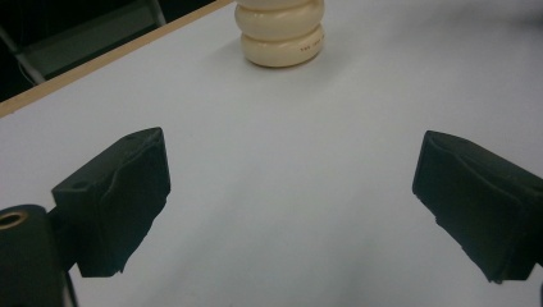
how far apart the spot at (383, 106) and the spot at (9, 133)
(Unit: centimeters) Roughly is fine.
roughly 40 cm

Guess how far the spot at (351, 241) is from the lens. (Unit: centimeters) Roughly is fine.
roughly 17 cm

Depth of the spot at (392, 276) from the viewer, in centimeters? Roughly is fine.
roughly 15 cm

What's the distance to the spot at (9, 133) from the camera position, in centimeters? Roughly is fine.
roughly 30 cm

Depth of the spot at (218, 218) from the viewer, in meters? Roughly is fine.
roughly 0.19 m

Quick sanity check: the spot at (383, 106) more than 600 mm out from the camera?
nope

